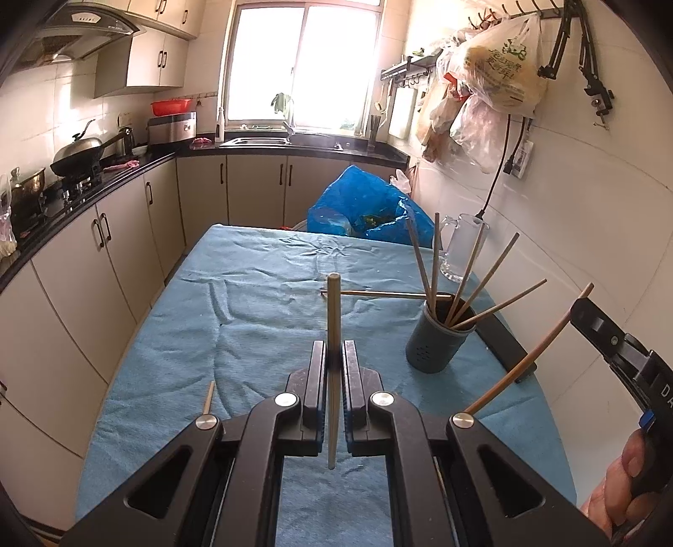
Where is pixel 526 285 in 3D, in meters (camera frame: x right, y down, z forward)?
(0.506, 0.011, 0.543)

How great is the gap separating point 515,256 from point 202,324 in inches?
29.91

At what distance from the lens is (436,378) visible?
0.354 meters

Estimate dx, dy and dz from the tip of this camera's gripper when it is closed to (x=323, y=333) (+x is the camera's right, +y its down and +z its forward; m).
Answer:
(-0.016, 0.046, 0.270)

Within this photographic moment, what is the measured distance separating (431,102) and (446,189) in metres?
0.426

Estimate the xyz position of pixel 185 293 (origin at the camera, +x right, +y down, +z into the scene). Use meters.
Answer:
(-0.269, 0.022, 0.413)

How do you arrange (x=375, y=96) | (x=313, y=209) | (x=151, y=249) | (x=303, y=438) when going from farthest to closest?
1. (x=375, y=96)
2. (x=151, y=249)
3. (x=313, y=209)
4. (x=303, y=438)

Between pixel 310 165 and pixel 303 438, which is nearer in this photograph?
pixel 303 438

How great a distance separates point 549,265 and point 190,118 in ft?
6.047

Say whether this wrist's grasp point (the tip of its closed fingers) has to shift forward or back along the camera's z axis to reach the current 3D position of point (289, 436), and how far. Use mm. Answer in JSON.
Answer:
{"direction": "back", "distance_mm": 63}

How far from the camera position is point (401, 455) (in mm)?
55

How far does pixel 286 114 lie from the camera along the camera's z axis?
4.897ft

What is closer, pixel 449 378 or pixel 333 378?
pixel 333 378

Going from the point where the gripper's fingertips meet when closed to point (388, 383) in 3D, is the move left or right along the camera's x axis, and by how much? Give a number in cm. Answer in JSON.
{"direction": "right", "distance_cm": 7.7}

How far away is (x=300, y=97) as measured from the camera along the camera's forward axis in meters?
1.639

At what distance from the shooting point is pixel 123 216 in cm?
87.4

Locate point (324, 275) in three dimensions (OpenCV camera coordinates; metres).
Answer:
(-0.019, -0.012, 0.521)

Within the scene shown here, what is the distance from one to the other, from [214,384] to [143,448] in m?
0.135

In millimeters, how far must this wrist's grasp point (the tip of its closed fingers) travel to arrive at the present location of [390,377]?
256

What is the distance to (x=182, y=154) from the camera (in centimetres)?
125.1

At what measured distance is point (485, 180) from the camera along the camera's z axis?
715 mm

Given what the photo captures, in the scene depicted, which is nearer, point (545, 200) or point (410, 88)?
point (545, 200)

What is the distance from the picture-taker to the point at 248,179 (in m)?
1.414

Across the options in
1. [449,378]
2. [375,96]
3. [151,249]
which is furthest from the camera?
[375,96]

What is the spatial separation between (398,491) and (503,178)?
2.768 feet

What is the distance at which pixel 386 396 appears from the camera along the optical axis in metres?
0.080

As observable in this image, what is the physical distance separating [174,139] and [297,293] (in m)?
1.420
